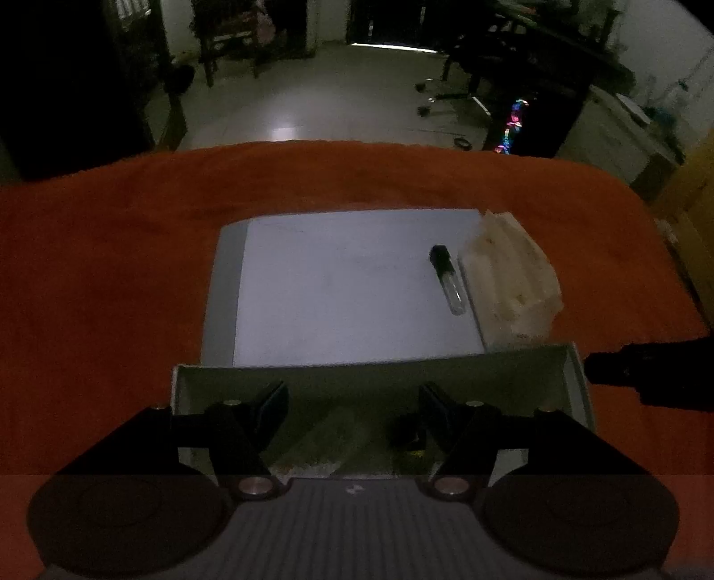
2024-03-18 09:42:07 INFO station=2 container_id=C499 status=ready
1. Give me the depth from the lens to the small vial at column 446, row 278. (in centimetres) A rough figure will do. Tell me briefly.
Close to 41cm.
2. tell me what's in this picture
a dark gripper reaches over an open box on an orange cloth, with a small capped vial and a crumpled tan packet on the pale flat surface behind it, in a dim room.
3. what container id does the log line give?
the container id is C499.
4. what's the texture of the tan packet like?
crumpled and wrinkly
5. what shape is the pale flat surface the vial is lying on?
roughly rectangular
